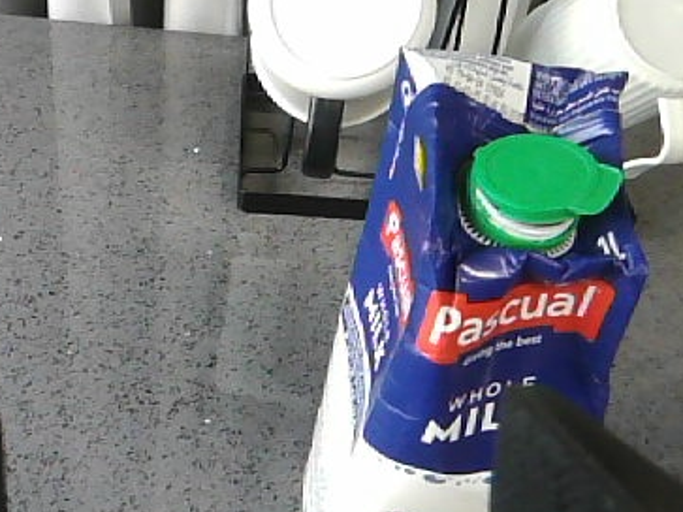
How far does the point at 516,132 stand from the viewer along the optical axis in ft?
0.822

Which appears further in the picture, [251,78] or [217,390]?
[251,78]

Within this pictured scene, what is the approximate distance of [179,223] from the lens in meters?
0.498

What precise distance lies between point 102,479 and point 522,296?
21.2 cm

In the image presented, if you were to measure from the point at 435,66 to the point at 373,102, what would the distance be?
207 millimetres

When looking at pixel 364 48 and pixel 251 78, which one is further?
pixel 251 78

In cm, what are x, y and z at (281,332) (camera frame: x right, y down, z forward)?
(-2.9, 3.7, 44.9)

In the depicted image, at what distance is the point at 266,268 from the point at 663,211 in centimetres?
25.4

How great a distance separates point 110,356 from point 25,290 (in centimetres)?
6.1

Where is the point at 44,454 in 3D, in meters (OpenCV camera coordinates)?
(-0.123, 0.082, 0.378)

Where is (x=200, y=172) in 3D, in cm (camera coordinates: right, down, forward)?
(-8.3, -4.9, 53.5)

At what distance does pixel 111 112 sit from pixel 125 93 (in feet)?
0.079

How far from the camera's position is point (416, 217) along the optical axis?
0.244 m

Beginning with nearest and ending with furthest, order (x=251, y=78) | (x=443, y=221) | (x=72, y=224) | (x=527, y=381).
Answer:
(x=443, y=221) < (x=527, y=381) < (x=72, y=224) < (x=251, y=78)

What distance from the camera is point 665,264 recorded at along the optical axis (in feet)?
1.763

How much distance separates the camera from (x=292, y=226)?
0.509 metres

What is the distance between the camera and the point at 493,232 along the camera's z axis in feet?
0.760

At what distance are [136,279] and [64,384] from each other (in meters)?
0.075

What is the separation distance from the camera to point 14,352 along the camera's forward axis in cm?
41.5

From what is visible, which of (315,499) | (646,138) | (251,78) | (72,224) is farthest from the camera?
(251,78)

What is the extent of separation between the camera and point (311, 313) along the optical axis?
46.1 centimetres

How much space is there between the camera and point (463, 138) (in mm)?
242

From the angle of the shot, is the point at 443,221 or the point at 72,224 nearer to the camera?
the point at 443,221
